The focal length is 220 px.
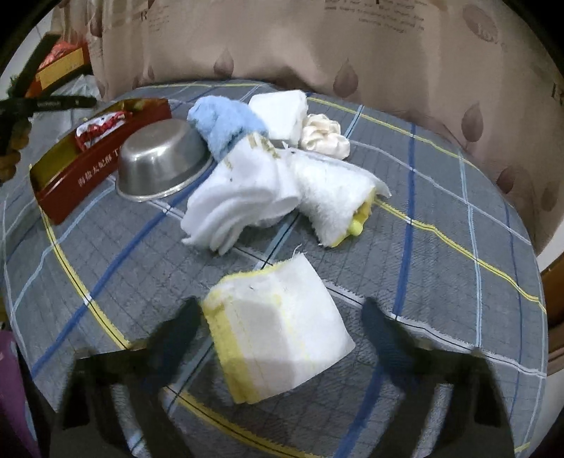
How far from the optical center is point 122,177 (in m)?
0.182

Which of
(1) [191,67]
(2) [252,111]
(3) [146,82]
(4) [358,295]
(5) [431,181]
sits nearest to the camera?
(4) [358,295]

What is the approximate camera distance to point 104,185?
0.195 metres

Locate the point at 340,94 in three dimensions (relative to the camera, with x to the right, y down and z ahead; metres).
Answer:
(0.115, -0.280, 0.340)

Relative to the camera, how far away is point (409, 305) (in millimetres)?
139

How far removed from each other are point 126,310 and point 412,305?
21.1cm

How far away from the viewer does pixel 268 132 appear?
20.1cm

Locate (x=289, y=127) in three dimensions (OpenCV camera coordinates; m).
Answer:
(0.008, -0.112, 0.198)

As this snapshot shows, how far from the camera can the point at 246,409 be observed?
93 mm

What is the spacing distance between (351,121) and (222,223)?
0.978 feet

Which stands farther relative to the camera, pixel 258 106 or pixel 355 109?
pixel 355 109

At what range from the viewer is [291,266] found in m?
0.116

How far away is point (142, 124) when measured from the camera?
0.218 metres

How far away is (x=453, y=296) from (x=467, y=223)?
12.6cm

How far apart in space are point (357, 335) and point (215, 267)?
0.352 feet

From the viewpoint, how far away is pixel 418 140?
0.952ft
